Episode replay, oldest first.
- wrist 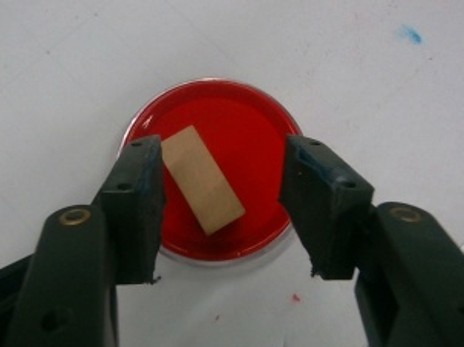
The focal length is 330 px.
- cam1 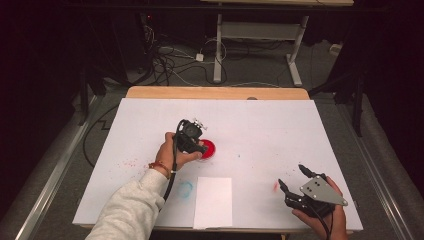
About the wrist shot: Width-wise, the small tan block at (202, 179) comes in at 15 mm.
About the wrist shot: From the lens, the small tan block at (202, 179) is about 110 mm away.
